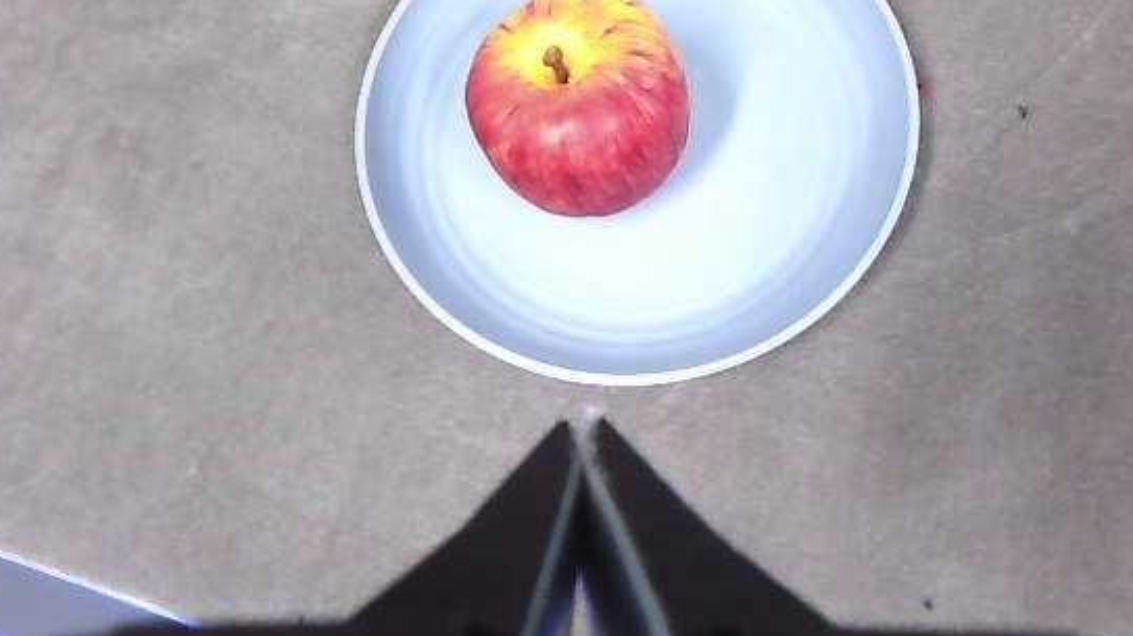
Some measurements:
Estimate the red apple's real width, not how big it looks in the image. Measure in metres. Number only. 0.068
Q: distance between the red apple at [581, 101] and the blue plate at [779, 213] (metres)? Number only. 0.095
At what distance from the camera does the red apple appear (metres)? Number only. 0.287
